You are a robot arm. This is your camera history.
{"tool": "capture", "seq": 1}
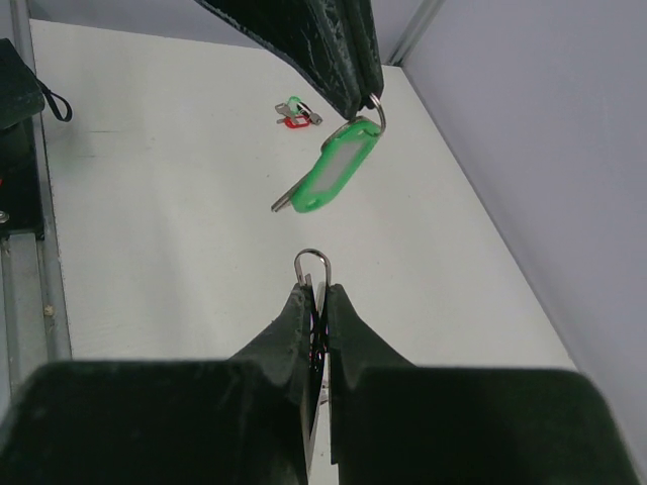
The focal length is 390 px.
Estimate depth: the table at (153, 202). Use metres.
Around 0.488 m.
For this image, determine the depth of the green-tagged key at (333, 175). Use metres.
Around 0.138 m.
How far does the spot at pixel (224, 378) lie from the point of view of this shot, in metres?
Around 0.034 m.
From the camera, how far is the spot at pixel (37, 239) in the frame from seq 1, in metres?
Around 0.417 m.
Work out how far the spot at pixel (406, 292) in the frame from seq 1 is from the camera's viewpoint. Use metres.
Around 0.585 m.
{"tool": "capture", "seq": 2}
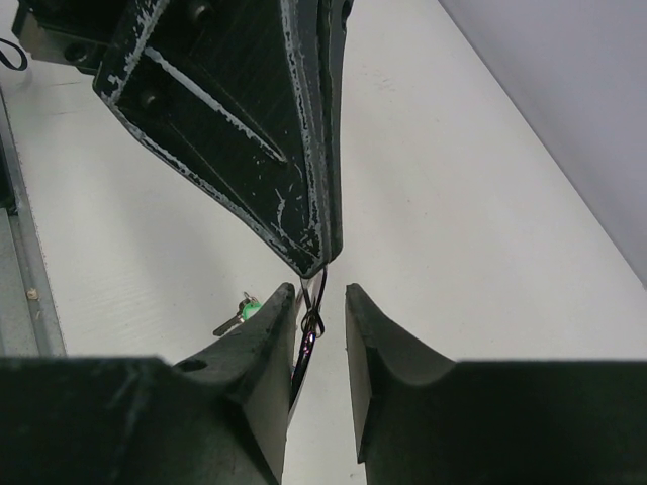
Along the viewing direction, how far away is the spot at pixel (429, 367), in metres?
Around 0.073 m.
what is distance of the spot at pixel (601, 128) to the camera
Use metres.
Around 0.583 m.
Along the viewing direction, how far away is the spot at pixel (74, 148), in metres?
Around 0.403 m.
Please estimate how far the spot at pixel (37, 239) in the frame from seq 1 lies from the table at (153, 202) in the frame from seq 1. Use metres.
Around 0.127 m.
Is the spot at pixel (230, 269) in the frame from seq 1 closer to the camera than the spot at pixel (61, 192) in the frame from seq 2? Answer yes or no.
No.
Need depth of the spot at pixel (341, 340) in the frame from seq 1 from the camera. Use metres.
Around 0.090 m.
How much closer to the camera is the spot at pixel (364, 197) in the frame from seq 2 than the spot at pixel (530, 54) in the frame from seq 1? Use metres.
0.198 m.
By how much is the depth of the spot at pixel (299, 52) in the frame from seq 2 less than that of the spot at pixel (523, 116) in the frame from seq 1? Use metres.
0.608 m.
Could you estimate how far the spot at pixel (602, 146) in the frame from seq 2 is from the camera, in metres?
Around 0.589 m.
